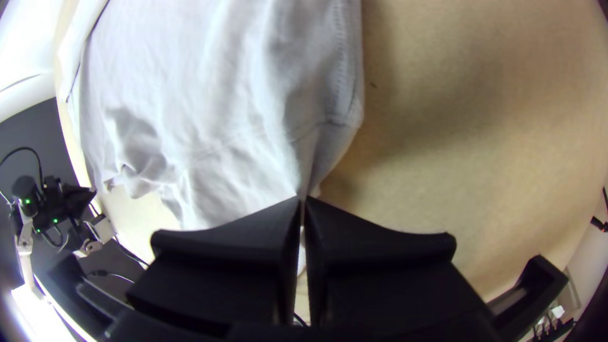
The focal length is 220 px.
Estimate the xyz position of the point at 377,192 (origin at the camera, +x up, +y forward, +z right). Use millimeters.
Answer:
(-29, 123, 45)

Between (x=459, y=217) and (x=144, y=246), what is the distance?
48.3 centimetres

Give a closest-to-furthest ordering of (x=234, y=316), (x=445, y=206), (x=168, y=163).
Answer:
(x=234, y=316) → (x=445, y=206) → (x=168, y=163)

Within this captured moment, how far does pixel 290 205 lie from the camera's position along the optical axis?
87 millimetres

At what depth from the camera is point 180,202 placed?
17.7 cm

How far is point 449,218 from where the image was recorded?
113mm

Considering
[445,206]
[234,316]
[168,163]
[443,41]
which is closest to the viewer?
[234,316]

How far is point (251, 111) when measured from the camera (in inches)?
4.82

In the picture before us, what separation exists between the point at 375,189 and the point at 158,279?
117mm

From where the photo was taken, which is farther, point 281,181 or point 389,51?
point 281,181

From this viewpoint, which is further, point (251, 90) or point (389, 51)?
point (251, 90)

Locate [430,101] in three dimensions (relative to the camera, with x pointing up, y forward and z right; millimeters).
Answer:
(22, 97, 66)

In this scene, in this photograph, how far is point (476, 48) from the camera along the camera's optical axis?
7.7cm

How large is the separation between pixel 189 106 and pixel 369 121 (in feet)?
0.392

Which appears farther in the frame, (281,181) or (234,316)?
(281,181)

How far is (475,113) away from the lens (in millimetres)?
89

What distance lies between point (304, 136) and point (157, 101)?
0.443ft

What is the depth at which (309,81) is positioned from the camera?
10.3cm

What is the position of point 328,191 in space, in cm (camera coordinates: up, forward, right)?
(-2.9, 13.3, 1.6)

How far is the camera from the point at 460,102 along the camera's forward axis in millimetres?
91

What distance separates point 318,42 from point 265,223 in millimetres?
83

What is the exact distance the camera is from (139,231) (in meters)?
0.286

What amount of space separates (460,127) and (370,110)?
0.053 metres
